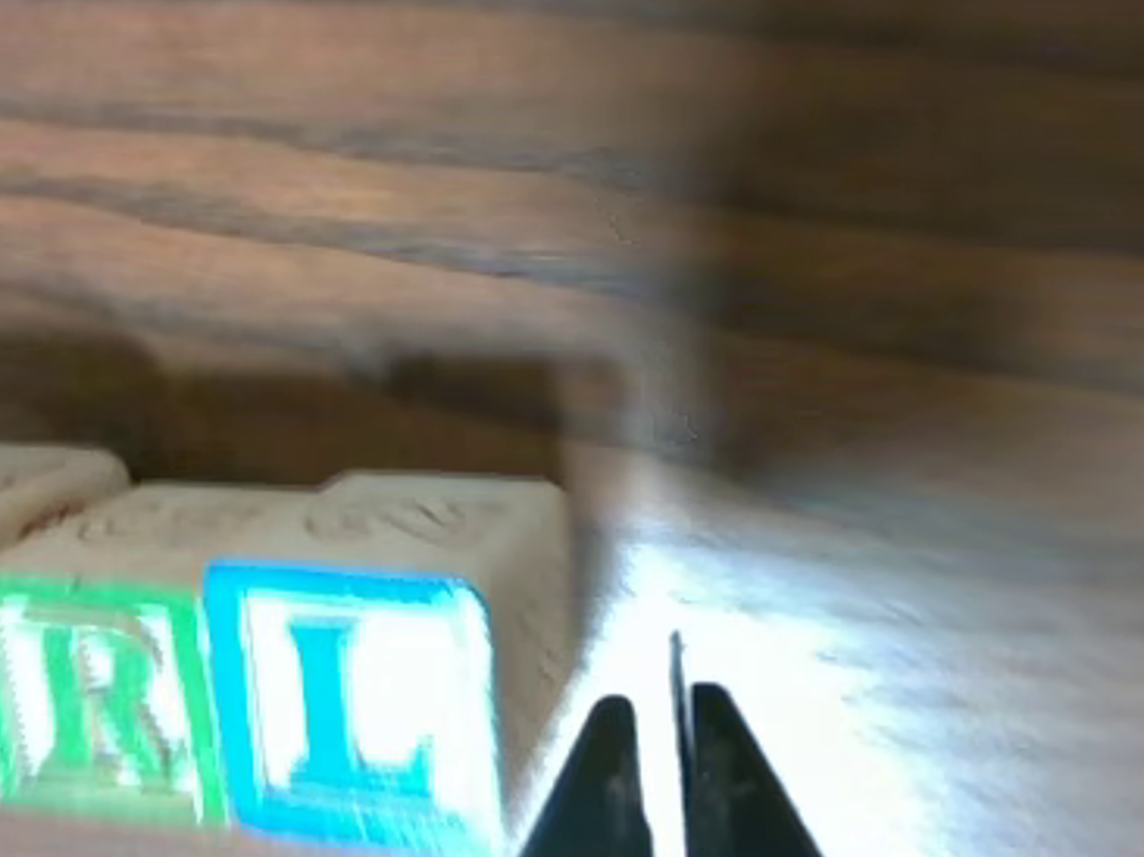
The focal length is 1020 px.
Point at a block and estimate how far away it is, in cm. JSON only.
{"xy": [82, 602], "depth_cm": 10.4}
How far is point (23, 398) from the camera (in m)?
0.137
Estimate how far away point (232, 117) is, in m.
0.122
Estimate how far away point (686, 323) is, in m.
0.116
